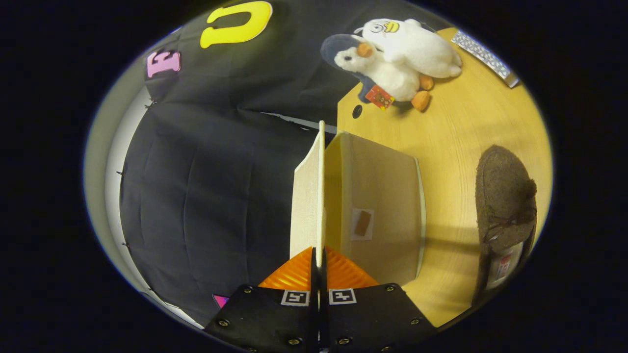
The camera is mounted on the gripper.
Check: the box at (x=382, y=206) nearer than 40 cm to camera? Yes
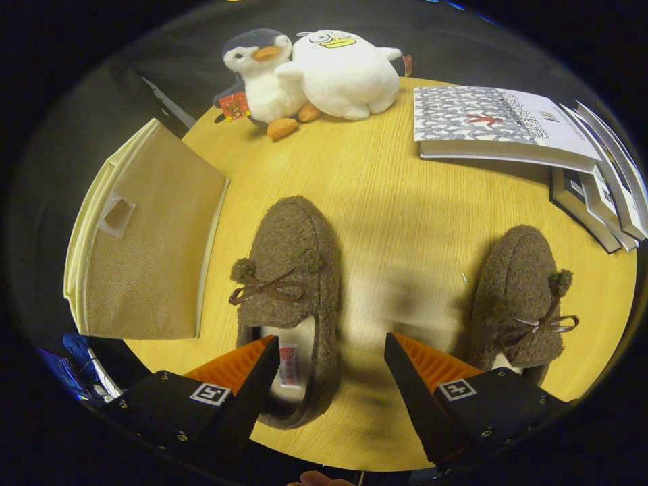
Check: point (x=248, y=130) nearer than 49 cm to camera? Yes
